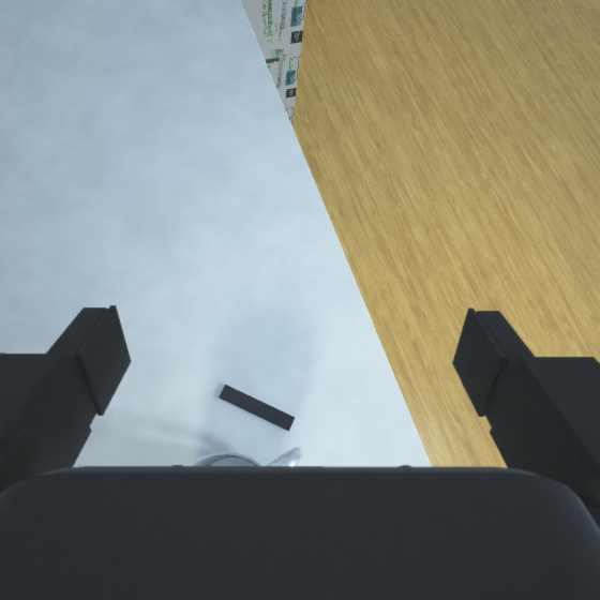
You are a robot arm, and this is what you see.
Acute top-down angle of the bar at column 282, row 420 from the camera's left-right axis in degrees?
24 degrees
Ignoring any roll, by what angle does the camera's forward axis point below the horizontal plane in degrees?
70 degrees
